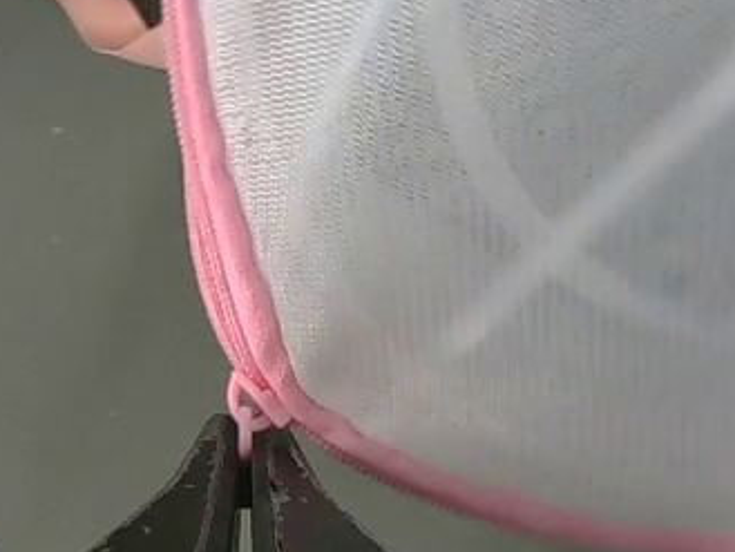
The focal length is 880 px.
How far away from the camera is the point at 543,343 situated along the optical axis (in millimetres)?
120

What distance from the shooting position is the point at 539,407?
123 millimetres

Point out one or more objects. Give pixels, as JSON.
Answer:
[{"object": "mesh", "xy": [606, 106]}]

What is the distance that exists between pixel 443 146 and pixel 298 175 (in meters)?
0.020

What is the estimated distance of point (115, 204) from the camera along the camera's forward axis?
292 mm

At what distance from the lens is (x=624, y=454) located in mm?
124

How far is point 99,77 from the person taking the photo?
302 mm

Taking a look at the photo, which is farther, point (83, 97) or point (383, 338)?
point (83, 97)

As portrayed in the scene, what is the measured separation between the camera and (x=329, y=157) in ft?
0.384

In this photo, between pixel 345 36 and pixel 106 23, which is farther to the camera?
pixel 106 23

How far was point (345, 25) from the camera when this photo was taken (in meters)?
0.115

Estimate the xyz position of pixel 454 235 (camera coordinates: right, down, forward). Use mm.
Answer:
(11, -5, 117)

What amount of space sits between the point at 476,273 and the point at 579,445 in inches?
1.13

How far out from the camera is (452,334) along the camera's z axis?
0.121 metres

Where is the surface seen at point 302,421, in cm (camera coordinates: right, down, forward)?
(-0.9, 2.1, 12.5)

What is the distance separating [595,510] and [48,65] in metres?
0.264

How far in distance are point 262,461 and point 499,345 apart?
0.035 metres

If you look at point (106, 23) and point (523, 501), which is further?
point (106, 23)
